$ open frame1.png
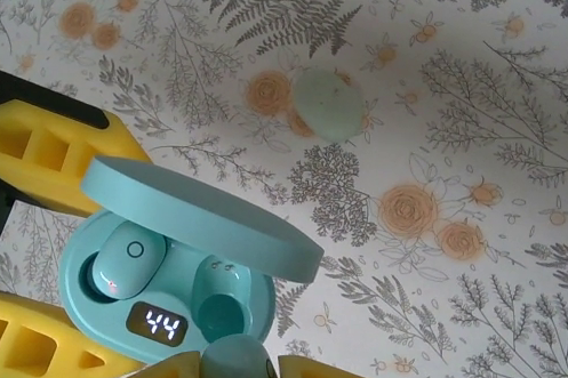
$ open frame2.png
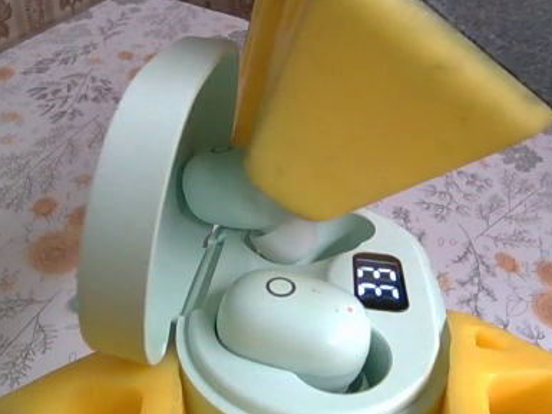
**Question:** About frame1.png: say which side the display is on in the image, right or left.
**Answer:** left

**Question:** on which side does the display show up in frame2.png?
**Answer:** right

